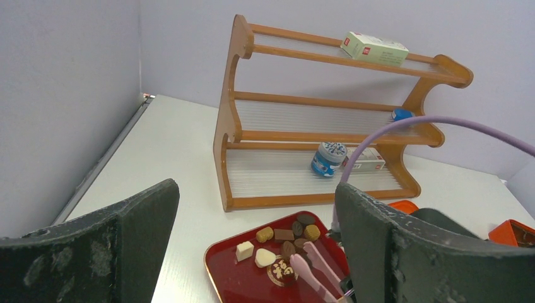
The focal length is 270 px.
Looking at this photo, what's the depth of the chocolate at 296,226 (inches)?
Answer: 20.5 in
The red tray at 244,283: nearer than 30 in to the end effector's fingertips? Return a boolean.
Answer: True
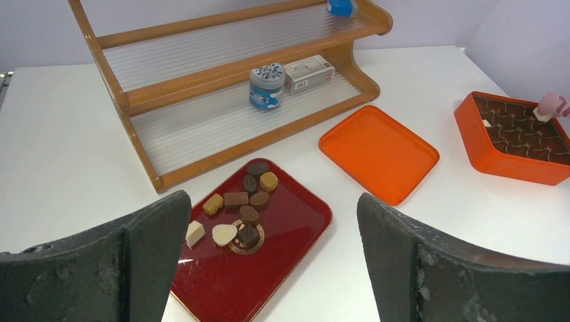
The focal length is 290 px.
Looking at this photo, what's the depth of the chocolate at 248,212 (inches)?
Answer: 17.1 in
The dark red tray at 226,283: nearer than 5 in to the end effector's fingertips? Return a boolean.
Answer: False
